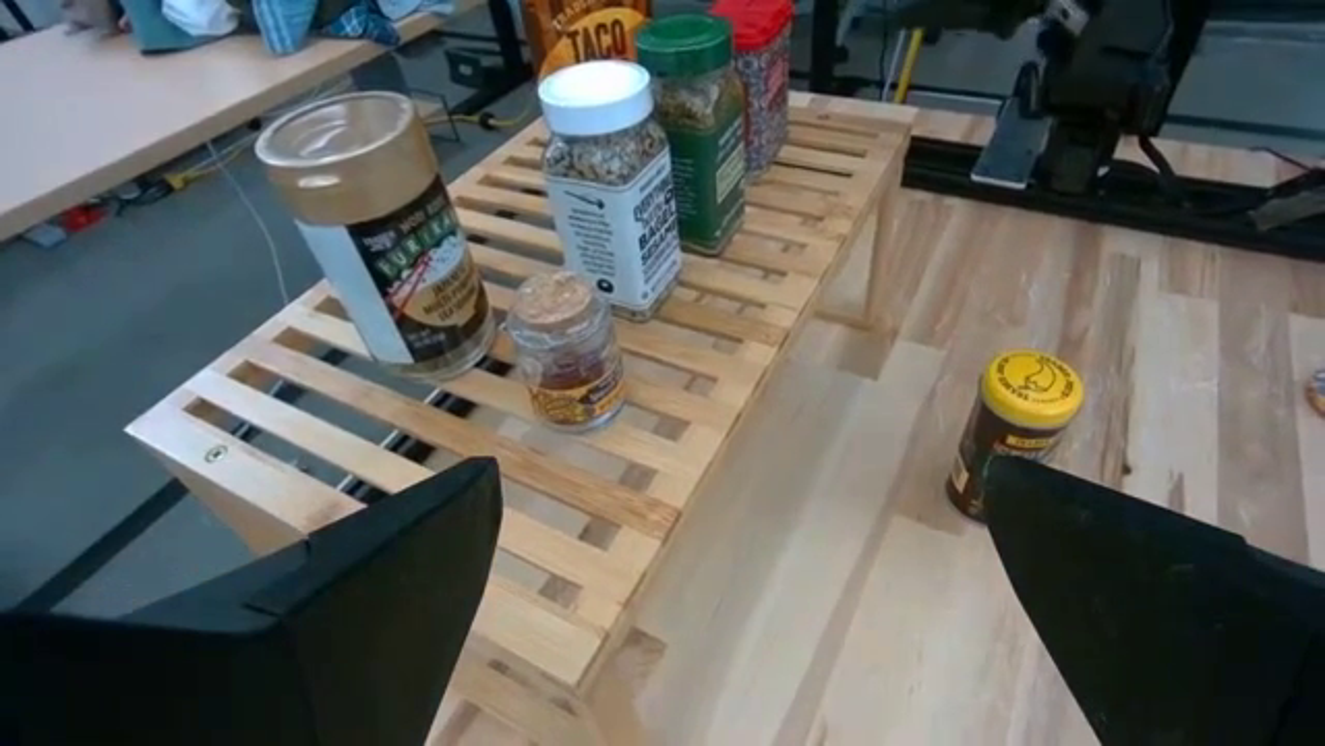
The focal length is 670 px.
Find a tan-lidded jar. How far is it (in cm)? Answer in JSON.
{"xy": [346, 148], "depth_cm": 23.6}
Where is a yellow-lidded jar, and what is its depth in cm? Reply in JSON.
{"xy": [1032, 390], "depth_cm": 35.4}
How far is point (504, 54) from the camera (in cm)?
283.6
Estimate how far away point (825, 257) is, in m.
0.356
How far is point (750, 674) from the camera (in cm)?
38.4
